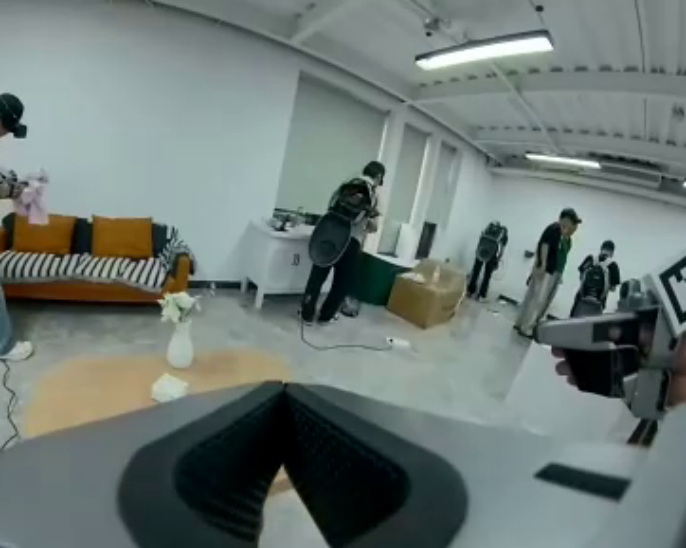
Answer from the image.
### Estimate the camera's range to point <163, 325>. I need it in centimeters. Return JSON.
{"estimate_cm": 192.2}

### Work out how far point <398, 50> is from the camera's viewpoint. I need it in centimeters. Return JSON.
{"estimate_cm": 259.1}

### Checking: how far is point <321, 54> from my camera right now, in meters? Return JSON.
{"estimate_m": 2.512}

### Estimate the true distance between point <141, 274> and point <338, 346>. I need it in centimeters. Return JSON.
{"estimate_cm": 169.2}

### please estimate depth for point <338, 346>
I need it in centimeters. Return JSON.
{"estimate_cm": 242.8}

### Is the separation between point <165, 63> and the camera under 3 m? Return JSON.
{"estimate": true}

